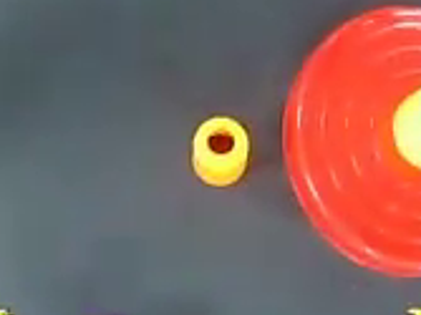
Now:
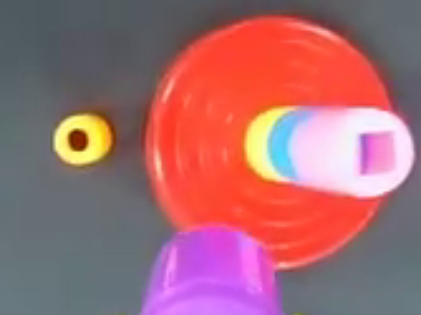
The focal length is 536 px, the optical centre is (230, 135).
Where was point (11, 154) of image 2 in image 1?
[140, 177]
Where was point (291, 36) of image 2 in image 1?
[415, 22]
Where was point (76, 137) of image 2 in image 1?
[217, 139]
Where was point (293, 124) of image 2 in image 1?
out of view
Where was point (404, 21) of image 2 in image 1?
out of view
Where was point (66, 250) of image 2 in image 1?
[208, 286]
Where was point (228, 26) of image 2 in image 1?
[351, 22]
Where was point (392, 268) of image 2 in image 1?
out of view
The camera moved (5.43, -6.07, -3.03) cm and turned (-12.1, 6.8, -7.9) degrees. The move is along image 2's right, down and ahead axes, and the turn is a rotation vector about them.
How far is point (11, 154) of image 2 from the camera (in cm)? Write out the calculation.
Match in image 1: (140, 177)
Lens distortion: too large to triangulate
Depth by eye ≈ 34.5 cm
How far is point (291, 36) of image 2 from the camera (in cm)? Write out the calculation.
Match in image 1: (415, 22)
Lens distortion: too large to triangulate
Depth by eye ≈ 34.8 cm
